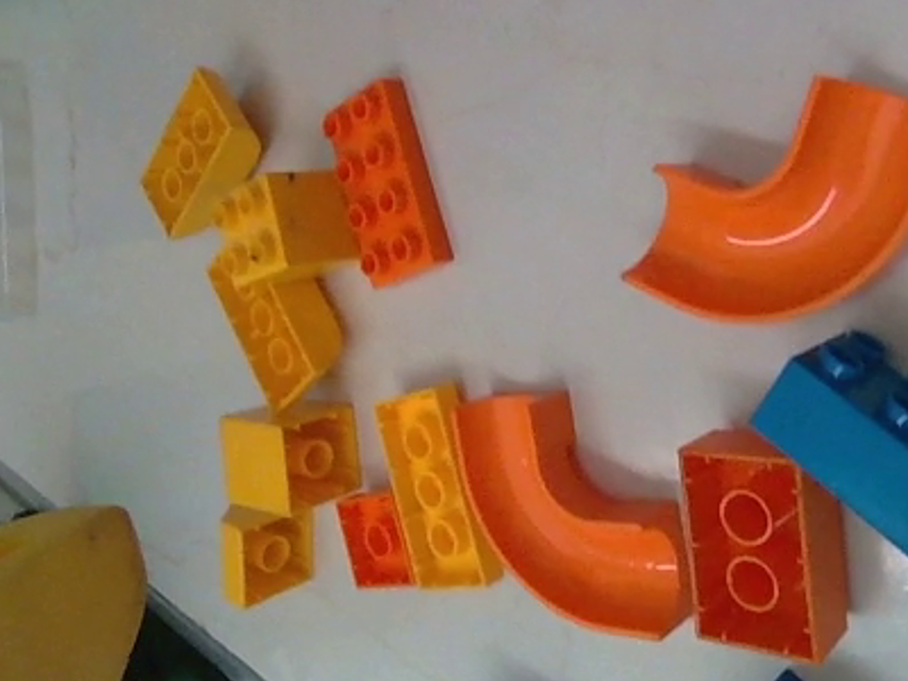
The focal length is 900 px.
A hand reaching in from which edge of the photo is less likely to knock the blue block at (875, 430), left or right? left
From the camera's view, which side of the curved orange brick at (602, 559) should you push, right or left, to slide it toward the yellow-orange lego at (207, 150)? right
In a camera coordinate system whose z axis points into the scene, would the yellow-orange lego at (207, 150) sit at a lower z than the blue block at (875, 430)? no
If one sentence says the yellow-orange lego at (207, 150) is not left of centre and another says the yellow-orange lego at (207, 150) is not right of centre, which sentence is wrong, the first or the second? the first
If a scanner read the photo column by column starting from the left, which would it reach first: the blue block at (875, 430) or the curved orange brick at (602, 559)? the curved orange brick
